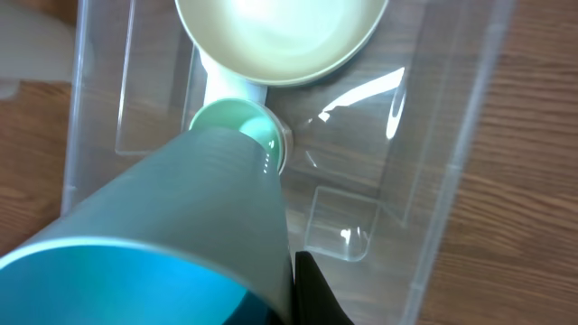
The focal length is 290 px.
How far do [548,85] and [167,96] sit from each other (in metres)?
0.397

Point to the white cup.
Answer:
(237, 126)

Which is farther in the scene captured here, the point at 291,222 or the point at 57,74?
the point at 57,74

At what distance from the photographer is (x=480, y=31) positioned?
16.7cm

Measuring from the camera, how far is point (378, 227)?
321 millimetres

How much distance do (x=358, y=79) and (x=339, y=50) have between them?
6.0 cm

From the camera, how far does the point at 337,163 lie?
1.051 ft

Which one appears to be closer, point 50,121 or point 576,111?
point 576,111

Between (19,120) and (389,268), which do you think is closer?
(389,268)

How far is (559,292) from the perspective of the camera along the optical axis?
0.966 feet

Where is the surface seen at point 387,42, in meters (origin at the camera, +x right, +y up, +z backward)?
(0.103, 0.120, -0.295)

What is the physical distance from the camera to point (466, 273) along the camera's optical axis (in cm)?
30.9

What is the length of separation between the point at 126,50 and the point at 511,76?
0.354 metres

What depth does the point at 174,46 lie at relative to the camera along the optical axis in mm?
339

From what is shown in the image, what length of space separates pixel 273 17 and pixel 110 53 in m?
0.146

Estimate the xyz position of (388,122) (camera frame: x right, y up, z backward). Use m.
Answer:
(0.107, 0.041, -0.305)

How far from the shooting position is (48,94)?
1.258 feet

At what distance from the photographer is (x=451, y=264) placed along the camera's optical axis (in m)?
0.311

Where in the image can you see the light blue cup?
(163, 244)
